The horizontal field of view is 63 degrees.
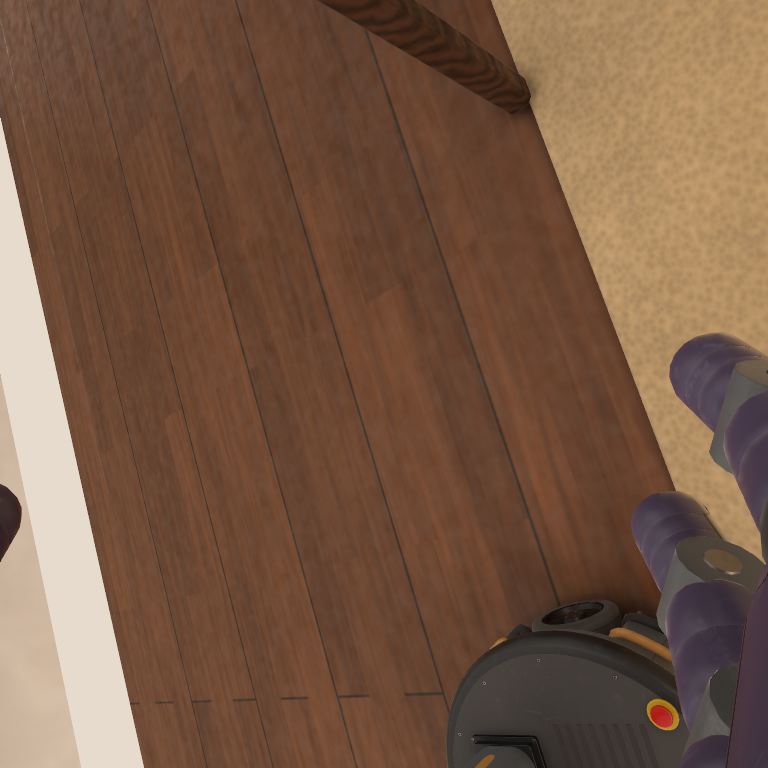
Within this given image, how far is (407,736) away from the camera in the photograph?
1641 millimetres

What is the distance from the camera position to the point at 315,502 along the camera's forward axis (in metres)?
1.803

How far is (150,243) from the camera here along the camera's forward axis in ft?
7.395

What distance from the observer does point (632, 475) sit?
1237 millimetres

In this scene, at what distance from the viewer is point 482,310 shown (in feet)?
4.672

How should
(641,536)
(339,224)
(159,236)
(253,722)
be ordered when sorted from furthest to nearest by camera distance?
(159,236)
(253,722)
(339,224)
(641,536)

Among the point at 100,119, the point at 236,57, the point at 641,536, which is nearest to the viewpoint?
the point at 641,536

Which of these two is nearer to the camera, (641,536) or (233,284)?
(641,536)

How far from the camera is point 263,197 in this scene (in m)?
1.862

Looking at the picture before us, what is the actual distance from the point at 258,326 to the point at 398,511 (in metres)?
0.723

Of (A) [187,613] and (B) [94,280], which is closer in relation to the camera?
(A) [187,613]

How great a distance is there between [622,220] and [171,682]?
2.226 meters

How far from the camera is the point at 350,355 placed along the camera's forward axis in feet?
5.524

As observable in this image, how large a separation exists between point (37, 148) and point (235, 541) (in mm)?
2014

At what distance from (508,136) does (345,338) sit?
65.1cm

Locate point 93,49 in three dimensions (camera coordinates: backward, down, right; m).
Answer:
(-2.419, -1.296, -1.126)

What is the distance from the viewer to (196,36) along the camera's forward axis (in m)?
2.015

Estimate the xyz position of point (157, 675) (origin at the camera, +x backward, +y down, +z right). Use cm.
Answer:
(-240.6, 112.3, -87.3)

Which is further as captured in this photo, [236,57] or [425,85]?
[236,57]

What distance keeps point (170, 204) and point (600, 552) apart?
1764mm

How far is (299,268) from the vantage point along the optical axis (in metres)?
1.785

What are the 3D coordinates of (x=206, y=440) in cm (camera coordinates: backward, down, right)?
(-211.5, 19.1, -60.1)

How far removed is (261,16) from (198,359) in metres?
1.067
